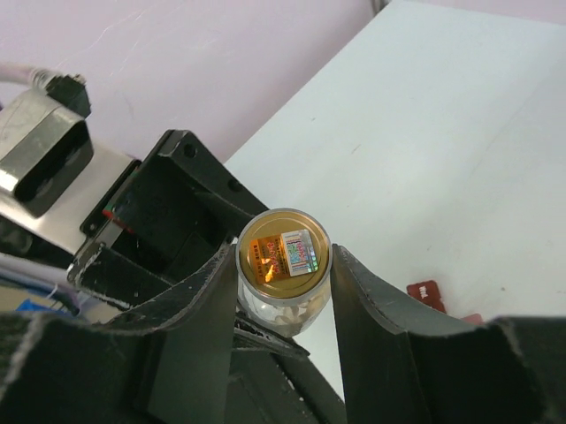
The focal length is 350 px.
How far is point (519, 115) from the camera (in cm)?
54.2
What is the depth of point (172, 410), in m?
0.070
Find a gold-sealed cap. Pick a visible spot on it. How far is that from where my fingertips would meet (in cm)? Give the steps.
Where the fingertips would meet: at (284, 253), depth: about 14.9 cm
Gold-sealed cap: at (274, 223), depth: about 14.7 cm
Ahead = object depth - fingertip depth = 14.7 - 14.9 = -0.2 cm
Right of the fingertips: about -0.4 cm
Down from the fingertips: about -1.3 cm
Straight-line distance = sqrt(ahead^2 + right^2 + down^2) = sqrt((-0.2)^2 + (-0.4)^2 + (-1.3)^2) = 1.4 cm
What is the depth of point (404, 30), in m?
0.758
